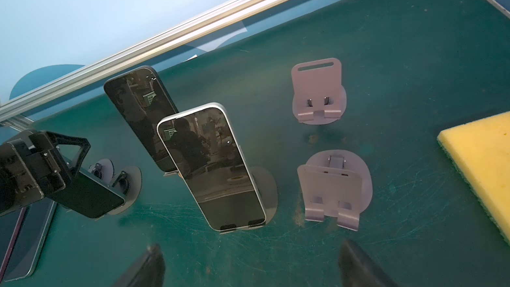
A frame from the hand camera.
- depth from camera for the white-rimmed phone @ (196, 134)
Round it.
- 8 inches
- depth from camera for the round stand @ (135, 177)
Round it.
- 16 inches
- Tell me whether the white-rimmed phone @ (196, 134) sits left of the fingers. Yes or no?
- yes
- Left/right offset of the round stand @ (135, 177) with respect to the end effector? Round it.
- left by 8 inches
